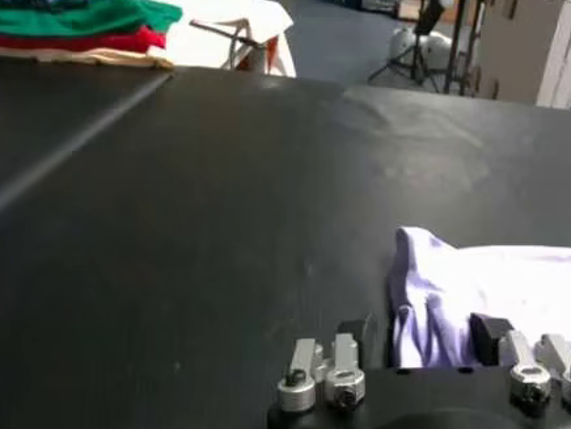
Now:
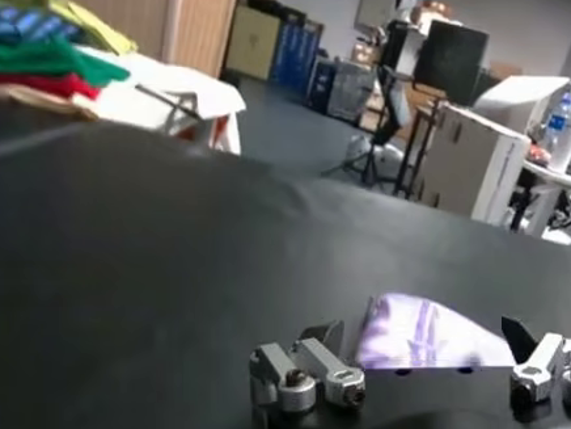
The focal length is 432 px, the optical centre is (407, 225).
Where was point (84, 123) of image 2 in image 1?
[165, 75]
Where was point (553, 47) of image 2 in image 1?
out of view
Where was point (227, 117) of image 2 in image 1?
[277, 37]
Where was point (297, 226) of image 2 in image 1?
[386, 145]
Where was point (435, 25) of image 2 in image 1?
out of view
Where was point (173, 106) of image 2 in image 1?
[232, 38]
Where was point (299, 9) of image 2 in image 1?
out of view
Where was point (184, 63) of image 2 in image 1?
out of view
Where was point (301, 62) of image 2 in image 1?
out of view
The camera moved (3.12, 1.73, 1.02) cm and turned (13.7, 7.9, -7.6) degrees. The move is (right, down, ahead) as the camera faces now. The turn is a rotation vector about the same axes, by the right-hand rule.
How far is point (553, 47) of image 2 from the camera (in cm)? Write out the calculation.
Match in image 1: out of view, so can't triangulate
Depth ≈ 591.0 cm
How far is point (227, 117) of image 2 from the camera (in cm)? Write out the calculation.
Match in image 1: (277, 37)
Lens distortion: small
Without the rotation = (277, 37) rotated by (-13.7, -7.9, 7.6) degrees = (241, 126)
Shift in x = 241 − 227 = 14 px
Pixels from centre = 241 − 407 = -166 px
Depth = (focal length × move right − pixels from centre × move ahead) / shift = (432 × 3.12 − (-166) × 1.02) / 14 = (1347.84 − (-169.32)) / 14 = 1517.16 / 14 = 108.4 cm
